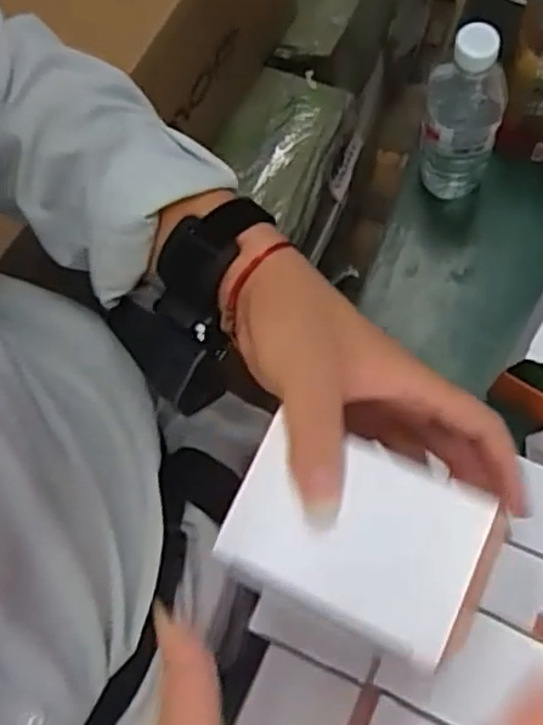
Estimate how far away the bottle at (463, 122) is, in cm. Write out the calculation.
Endpoints: (475, 21), (450, 201)
Actual span ≈ 16.1 cm
Span in pixels = √((475 - 450)² + (201 - 21)²) = 182 px
Focal length ≈ 730 px
Depth = focal length × actual span / span in pixels = 730 × 16.1 / 182 = 64.6 cm
